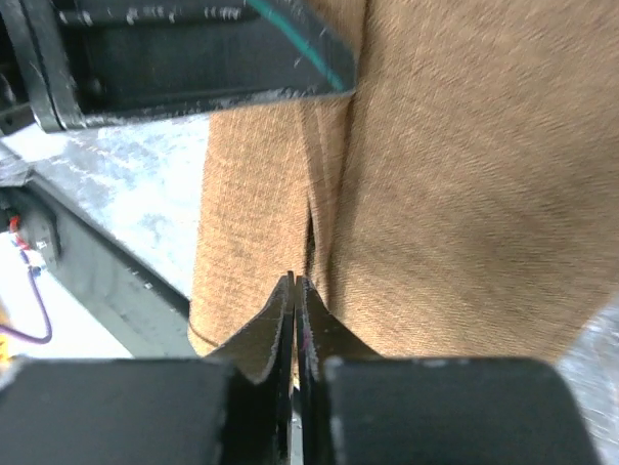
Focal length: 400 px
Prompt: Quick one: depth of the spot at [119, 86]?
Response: 4.0 inches

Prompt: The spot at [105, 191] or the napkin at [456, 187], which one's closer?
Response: the napkin at [456, 187]

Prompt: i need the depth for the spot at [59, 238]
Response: 14.7 inches

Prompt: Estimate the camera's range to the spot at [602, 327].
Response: 5.0 inches

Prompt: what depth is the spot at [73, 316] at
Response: 17.6 inches

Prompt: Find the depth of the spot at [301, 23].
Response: 4.4 inches

